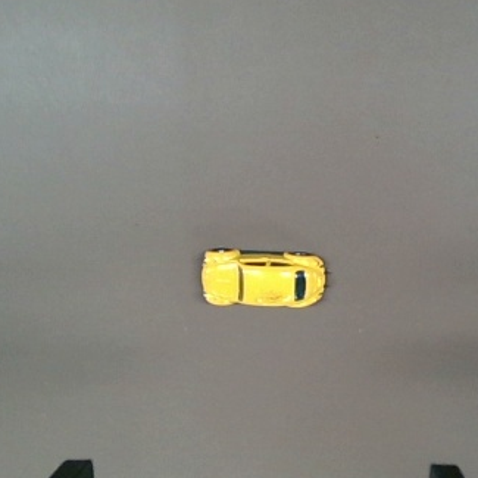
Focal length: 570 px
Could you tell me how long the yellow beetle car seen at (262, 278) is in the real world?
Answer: around 105 millimetres
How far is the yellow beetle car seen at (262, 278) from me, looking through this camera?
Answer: Depth: 467 millimetres.
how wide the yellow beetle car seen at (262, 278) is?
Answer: Probably around 44 millimetres.
